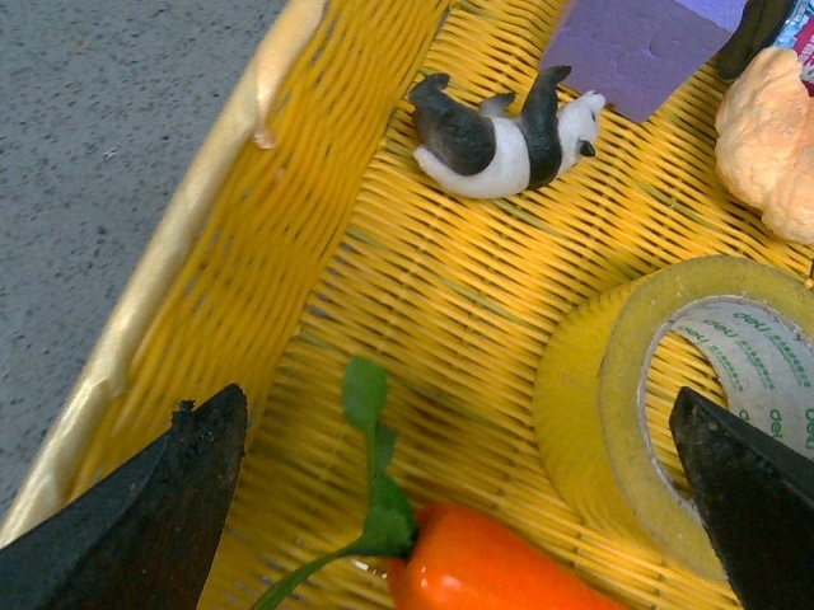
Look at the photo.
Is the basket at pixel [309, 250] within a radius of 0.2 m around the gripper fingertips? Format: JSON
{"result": true}

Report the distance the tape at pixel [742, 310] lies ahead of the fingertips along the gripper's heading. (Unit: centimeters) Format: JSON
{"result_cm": 7.8}

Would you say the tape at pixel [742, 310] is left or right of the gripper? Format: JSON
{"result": "right"}

